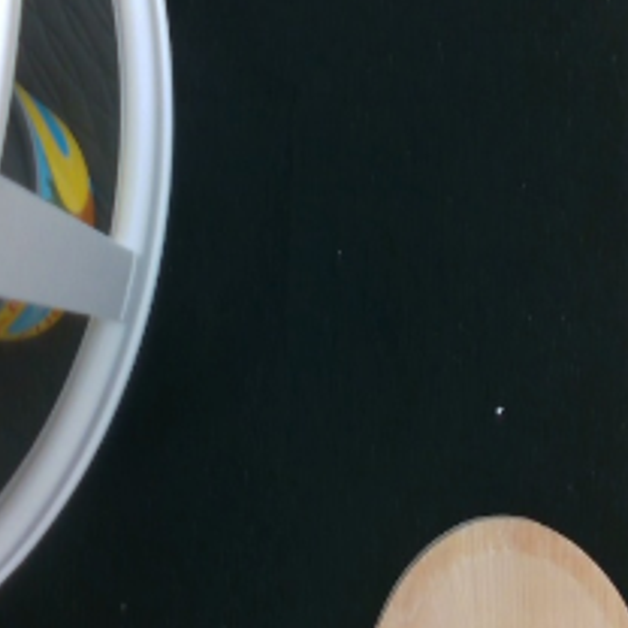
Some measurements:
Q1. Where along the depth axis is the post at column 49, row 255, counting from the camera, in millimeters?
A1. Looks like 210mm.

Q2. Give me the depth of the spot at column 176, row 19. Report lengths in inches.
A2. It's 12.8in away.

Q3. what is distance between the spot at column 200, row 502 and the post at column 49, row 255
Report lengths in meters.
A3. Best guess: 0.127m.

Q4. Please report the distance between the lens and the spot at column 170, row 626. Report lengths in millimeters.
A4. About 315mm from the camera.

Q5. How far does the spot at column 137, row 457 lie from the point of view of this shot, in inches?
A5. It's 12.5in away.

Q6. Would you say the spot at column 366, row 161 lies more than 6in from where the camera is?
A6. Yes

